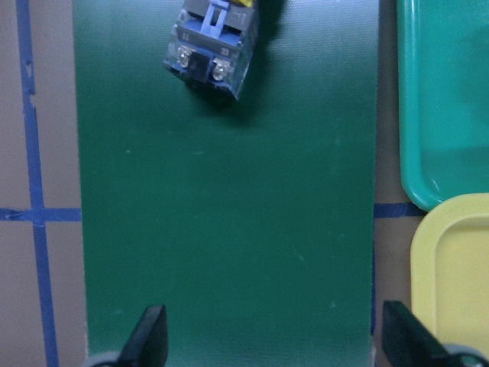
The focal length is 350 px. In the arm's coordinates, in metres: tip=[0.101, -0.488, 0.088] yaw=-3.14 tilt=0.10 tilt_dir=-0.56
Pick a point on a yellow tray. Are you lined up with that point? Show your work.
Yellow tray: pixel (451, 241)
Going straight down, the gripper lands at: (273, 297)
Gap right in the picture ≈ 0.118 m
Gap up in the picture ≈ 0.016 m
Picture right, in the arm's axes = (cos(yaw), sin(yaw)) = (cos(-3.14), sin(-3.14)) = (-1.000, -0.002)
Picture up, in the arm's axes = (-sin(yaw), cos(yaw)) = (0.002, -1.000)
Move = gap right × picture right + gap up × picture up = 0.118 × (-1.000, -0.002) + 0.016 × (0.002, -1.000) = (-0.118, -0.016) m
Goal = tip + move = (0.101, -0.488) + (-0.118, -0.016) = (-0.017, -0.504) m
Length of the move = √((-0.118)² + (-0.016)²) = 0.119 m
Lined up (within 0.02 m)? 0.119 ≥ 0.02, so no
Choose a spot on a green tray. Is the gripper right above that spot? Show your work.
Green tray: pixel (444, 34)
Going straight down, the gripper lands at: (273, 297)
Gap right in the picture ≈ 0.111 m
Gap up in the picture ≈ 0.150 m
Picture right, in the arm's axes = (cos(yaw), sin(yaw)) = (cos(-3.14), sin(-3.14)) = (-1.000, -0.002)
Picture up, in the arm's axes = (-sin(yaw), cos(yaw)) = (0.002, -1.000)
Move = gap right × picture right + gap up × picture up = 0.111 × (-1.000, -0.002) + 0.150 × (0.002, -1.000) = (-0.111, -0.150) m
Goal = tip + move = (0.101, -0.488) + (-0.111, -0.150) = (-0.010, -0.638) m
Length of the move = √((-0.111)² + (-0.150)²) = 0.187 m
Lined up (within 0.02 m)? 0.187 ≥ 0.02, so no
